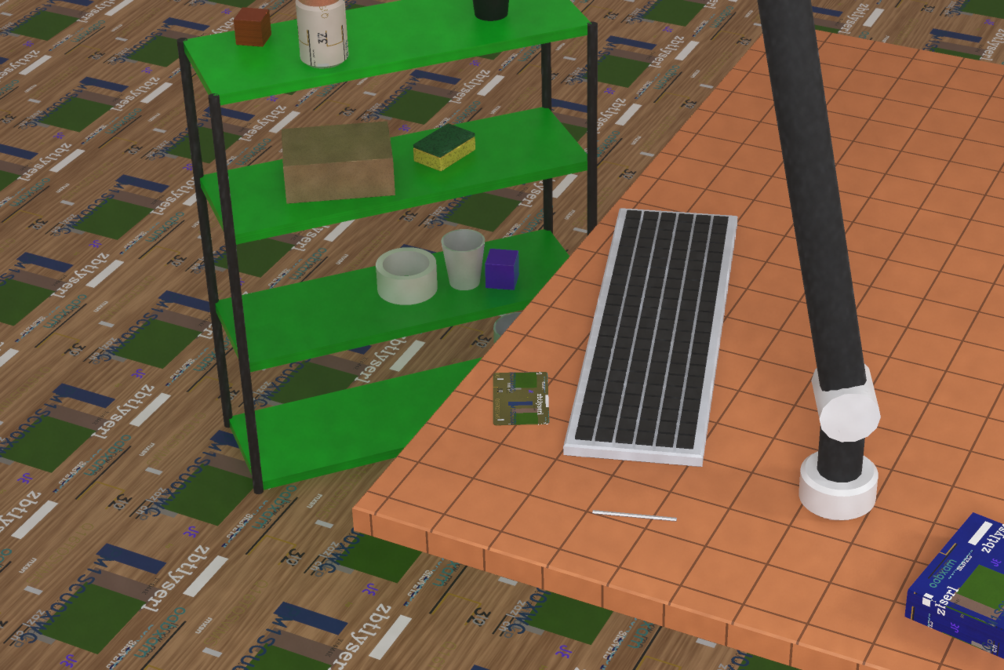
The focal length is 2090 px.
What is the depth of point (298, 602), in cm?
315.5
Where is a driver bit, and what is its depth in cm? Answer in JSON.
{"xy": [634, 515], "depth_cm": 187.9}
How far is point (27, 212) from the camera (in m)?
4.12
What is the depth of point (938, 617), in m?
1.74
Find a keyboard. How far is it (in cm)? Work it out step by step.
Location: (654, 340)
Endpoints: (591, 327), (719, 345)
Size in the image = √((719 − 591)² + (345 − 327)²) = 129 px
Physical size ≈ 13.1 cm
Distance from the camera = focal length × physical size ÷ size in the image = 2090 × 13.1 ÷ 129 = 212.2 cm
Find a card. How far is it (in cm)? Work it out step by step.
Location: (521, 398)
Endpoints: (493, 398), (547, 398)
Size in the image = 547 − 493 = 54 px
Physical size ≈ 5.3 cm
Distance from the camera = focal length × physical size ÷ size in the image = 2090 × 5.3 ÷ 54 = 205.1 cm
